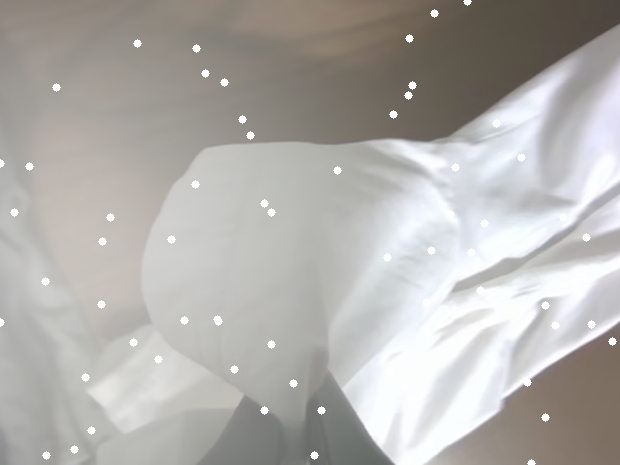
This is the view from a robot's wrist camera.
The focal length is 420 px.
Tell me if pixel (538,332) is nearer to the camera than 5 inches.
nope
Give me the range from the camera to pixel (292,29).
10.9 inches
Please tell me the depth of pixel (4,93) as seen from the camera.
9.9 inches
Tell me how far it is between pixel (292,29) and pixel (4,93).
7.3 inches
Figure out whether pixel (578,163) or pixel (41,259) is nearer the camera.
pixel (41,259)
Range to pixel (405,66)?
11.4 inches
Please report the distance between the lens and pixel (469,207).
10.3 inches
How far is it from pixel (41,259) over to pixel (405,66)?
10.3 inches
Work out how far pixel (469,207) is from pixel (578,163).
3.3 inches
